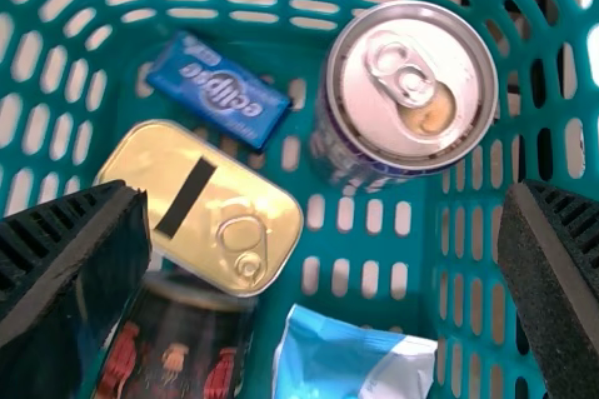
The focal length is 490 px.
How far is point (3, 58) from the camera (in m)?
0.199
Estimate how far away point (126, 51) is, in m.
0.283
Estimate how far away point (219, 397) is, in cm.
22.2
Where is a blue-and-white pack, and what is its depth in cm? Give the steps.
Location: (350, 384)
Endpoints: (274, 381), (424, 398)
Apparent span = sqrt((424 - 274)**2 + (398 - 381)**2) = 151 px
Real span ~ 7.5 cm
Distance = focal length * real span / apparent span = 490 * 7.5 / 151 = 24.3 cm
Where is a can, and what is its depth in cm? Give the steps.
Location: (166, 387)
Endpoints: (105, 358), (235, 396)
Apparent span = sqrt((235 - 105)**2 + (396 - 358)**2) = 135 px
Real span ~ 6.1 cm
Distance = focal length * real span / apparent span = 490 * 6.1 / 135 = 22.1 cm
